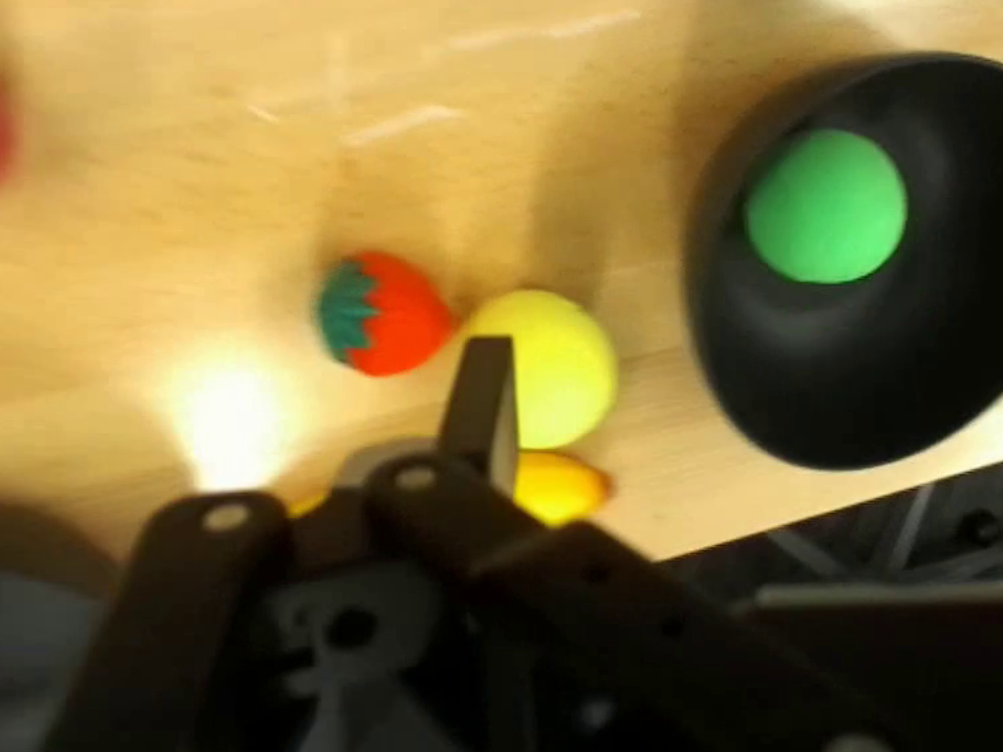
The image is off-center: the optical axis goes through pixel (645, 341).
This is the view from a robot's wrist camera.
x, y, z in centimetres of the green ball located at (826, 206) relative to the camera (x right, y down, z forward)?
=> (6.6, -4.9, 35.1)
